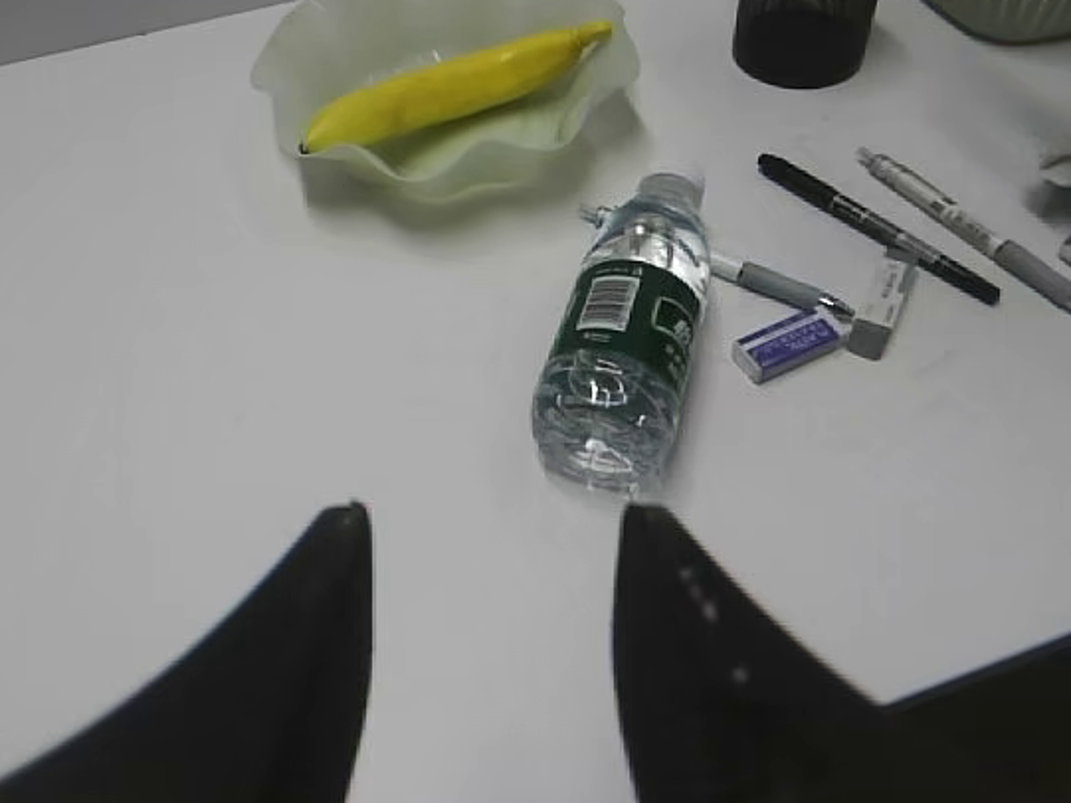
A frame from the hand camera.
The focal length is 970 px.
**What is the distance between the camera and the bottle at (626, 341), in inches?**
15.2 inches.

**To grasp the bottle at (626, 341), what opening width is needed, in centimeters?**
5.7 centimeters.

